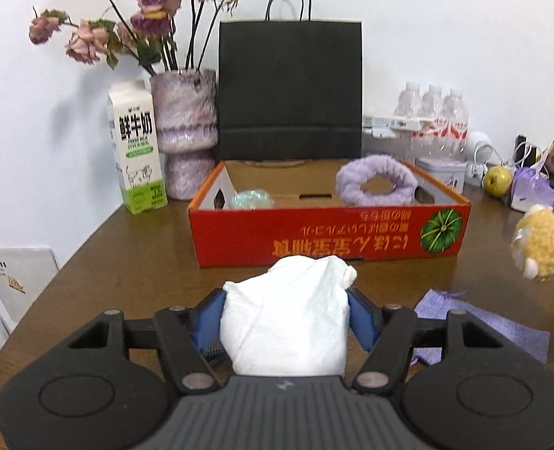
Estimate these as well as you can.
1. Distance of the point at (65,281) from the lens?
0.307 metres
2. Is the point at (383,4) nearer to the camera than the point at (51,327), or the other way round?
The point at (51,327)
3. quick q: the point at (285,195) under 1 metre from the cam?
Yes
